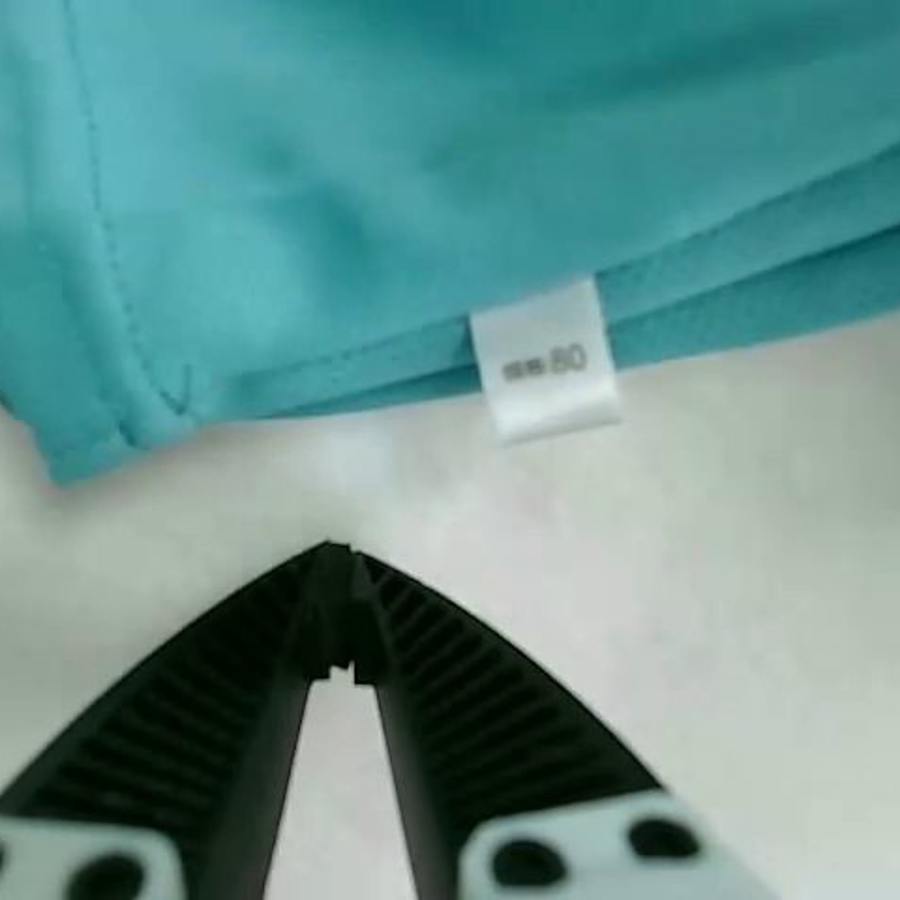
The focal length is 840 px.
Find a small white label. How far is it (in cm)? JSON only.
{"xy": [548, 374], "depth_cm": 10.6}
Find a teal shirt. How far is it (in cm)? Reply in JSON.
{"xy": [210, 210], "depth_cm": 10.8}
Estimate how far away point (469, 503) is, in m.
0.120
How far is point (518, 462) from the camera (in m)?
0.118
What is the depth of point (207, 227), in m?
0.108
